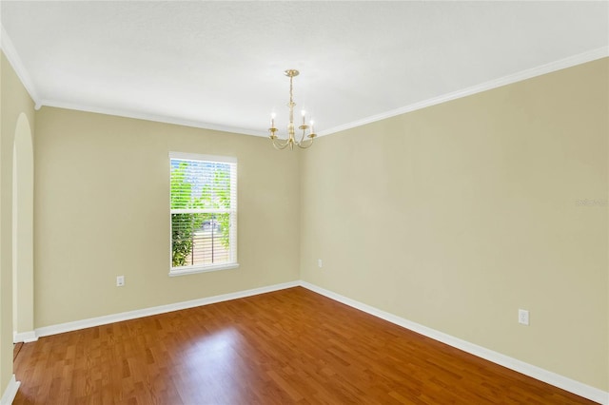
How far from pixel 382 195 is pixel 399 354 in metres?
1.84

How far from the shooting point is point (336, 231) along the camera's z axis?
15.4 ft

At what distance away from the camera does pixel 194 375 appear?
2.65 m

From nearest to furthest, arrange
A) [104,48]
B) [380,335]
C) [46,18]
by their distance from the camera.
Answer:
[46,18] < [104,48] < [380,335]

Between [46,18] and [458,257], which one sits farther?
[458,257]

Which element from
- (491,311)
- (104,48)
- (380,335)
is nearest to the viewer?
(104,48)

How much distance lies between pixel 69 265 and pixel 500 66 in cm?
480

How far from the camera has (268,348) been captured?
314cm

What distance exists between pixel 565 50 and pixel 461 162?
1.16 m

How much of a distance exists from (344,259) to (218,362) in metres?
2.28

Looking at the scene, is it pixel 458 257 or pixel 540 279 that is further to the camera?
pixel 458 257

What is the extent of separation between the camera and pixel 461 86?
3.01m

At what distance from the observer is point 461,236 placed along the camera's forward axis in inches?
124

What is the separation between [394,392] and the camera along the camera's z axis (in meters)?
2.41

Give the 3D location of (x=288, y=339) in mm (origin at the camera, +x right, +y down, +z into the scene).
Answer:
(-169, 1481, 3338)

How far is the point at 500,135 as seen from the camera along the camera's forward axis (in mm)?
2830

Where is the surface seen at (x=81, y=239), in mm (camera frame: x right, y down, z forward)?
(-2615, 429, 3633)

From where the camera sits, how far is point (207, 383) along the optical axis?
8.29ft

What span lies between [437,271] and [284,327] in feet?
6.08

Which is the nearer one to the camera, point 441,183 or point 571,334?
point 571,334

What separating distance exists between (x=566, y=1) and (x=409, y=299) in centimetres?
296

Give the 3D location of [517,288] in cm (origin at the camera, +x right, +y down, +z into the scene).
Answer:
(187, 76, 272)

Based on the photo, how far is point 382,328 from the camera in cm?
363
